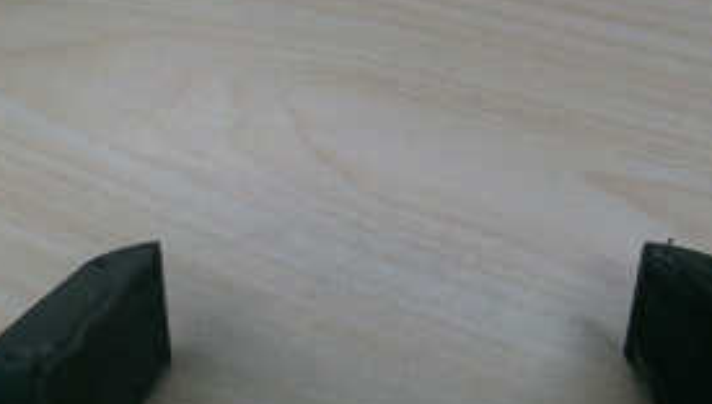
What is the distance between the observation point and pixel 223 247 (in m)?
0.114

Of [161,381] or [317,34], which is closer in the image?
[161,381]

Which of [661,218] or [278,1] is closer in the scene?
[661,218]

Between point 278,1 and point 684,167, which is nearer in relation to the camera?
point 684,167

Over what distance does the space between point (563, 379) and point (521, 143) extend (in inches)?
2.07

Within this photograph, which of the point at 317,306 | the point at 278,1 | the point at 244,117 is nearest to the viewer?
the point at 317,306

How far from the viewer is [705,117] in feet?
0.429

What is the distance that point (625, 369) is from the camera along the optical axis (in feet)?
0.329

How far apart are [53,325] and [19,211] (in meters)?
0.068

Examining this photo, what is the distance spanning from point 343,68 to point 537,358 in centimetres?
8.1

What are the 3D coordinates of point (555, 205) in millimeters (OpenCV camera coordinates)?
(42, 1, 119)

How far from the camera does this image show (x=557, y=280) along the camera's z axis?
0.110 meters

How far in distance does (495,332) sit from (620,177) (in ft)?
0.153

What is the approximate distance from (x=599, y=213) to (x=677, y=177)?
21 mm

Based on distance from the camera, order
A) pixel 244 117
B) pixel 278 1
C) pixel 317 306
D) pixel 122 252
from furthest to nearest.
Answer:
1. pixel 278 1
2. pixel 244 117
3. pixel 317 306
4. pixel 122 252

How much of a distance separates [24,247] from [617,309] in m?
0.119

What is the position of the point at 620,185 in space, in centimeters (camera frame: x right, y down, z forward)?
(5.6, -0.3, 12.1)

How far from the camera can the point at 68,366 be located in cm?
6.0

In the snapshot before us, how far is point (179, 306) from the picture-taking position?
0.107m

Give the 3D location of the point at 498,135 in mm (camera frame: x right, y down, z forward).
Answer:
(32, -15, 128)

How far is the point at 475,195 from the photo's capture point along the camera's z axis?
120 mm

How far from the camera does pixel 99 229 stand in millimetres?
116

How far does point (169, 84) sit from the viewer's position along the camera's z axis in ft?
0.450
